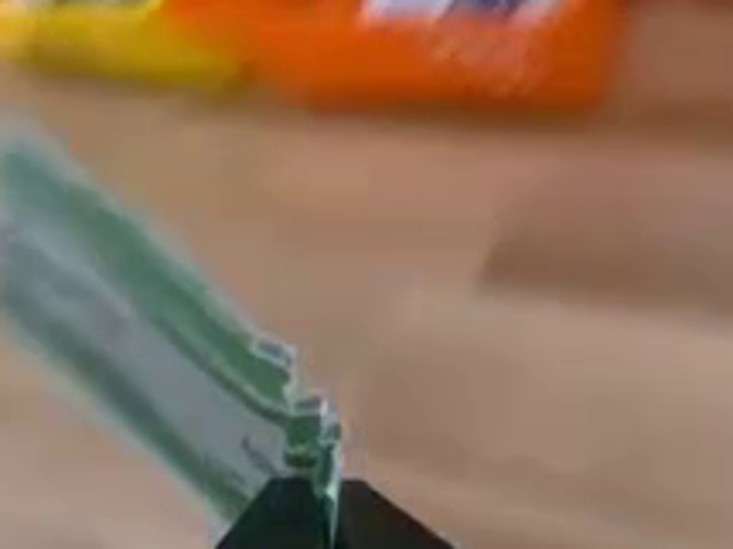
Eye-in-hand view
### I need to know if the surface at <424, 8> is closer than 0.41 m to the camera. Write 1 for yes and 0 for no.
1

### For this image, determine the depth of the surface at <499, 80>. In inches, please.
11.5 in

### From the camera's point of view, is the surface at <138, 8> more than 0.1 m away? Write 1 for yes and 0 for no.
1

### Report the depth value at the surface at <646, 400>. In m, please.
0.265 m

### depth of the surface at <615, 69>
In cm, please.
30.4 cm

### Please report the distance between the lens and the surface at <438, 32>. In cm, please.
26.5 cm

